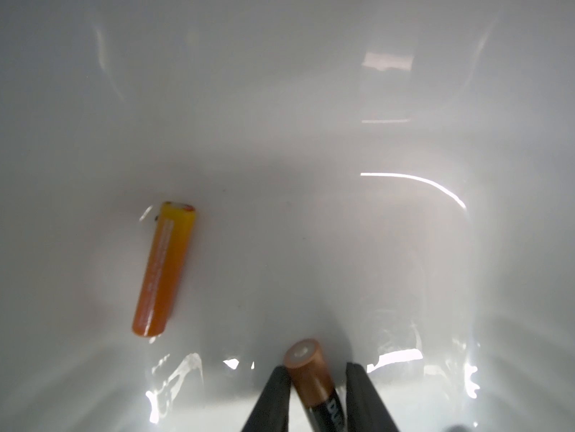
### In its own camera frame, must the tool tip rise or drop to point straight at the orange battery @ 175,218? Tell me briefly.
Needs to go up.

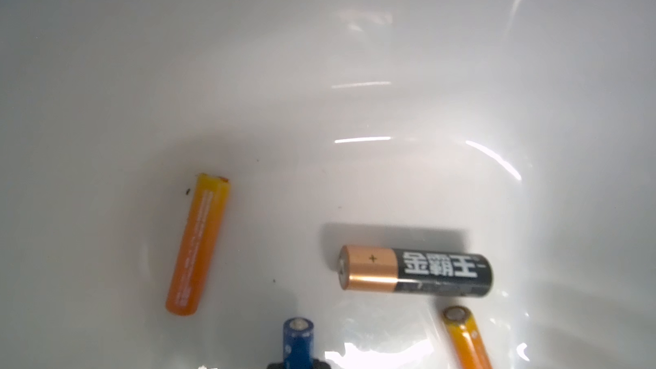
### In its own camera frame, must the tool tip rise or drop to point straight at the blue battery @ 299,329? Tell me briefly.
Needs to go up.

